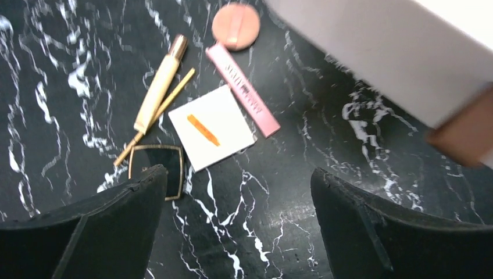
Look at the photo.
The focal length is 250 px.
1. is the slim pink bar too far away for the fingertips if they can only reach 86 mm?
yes
2. which way does the round compact move in the image to get to the slim pink bar, up or down?
down
